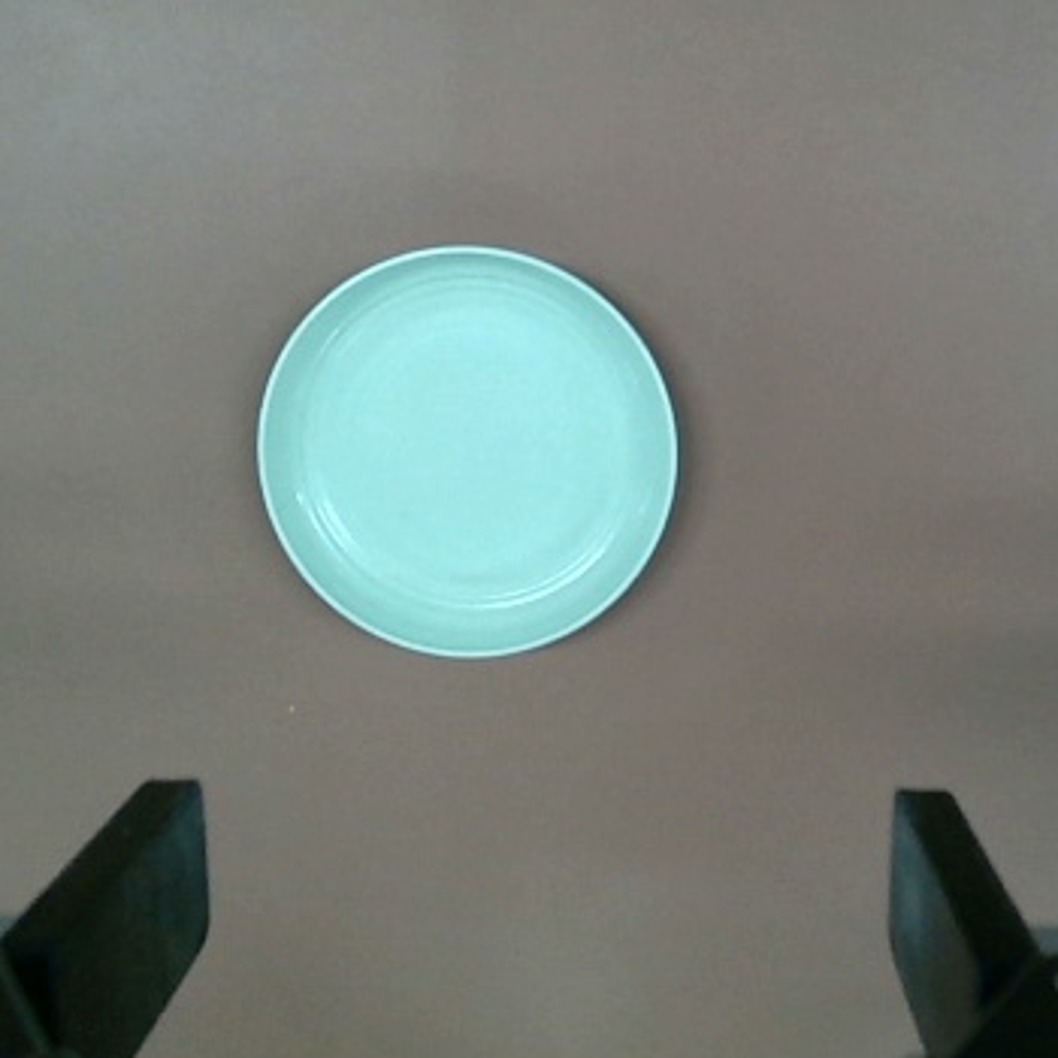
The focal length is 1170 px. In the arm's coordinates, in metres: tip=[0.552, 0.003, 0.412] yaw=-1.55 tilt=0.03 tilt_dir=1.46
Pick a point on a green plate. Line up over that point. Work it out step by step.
Green plate: at (464, 415)
Going straight down, the gripper lands at: (629, 418)
Gap right in the image ~ -0.081 m
Gap up in the image ~ 0.001 m
Image right, in the arm's axes = (cos(yaw), sin(yaw)) = (cos(-1.55), sin(-1.55)) = (0.021, -1.000)
Image up, in the arm's axes = (-sin(yaw), cos(yaw)) = (1.000, 0.021)
Move = gap right * image right + gap up * image up = -0.081 * (0.021, -1.000) + 0.001 * (1.000, 0.021) = (-0.001, 0.081) m
New position = tip + move = (0.552, 0.003) + (-0.001, 0.081) = (0.551, 0.084) m
Length of the move = sqrt((-0.001)**2 + 0.081**2) = 0.081 m
Already lined up (within 0.02 m)? 0.081 >= 0.02, so no
